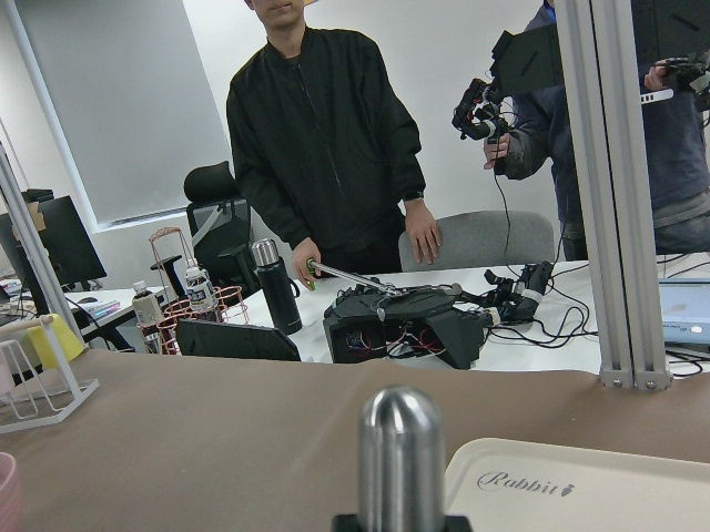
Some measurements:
Quick one: depth of the spot at pixel x=398, y=265? In centimetres, please. Round it. Answer: 171 centimetres.
Quick one: depth of the spot at pixel x=346, y=261? In centimetres, please. Round it. Answer: 166 centimetres.
Quick one: depth of the spot at pixel x=239, y=439? In centimetres, please. Round it. Answer: 69 centimetres.
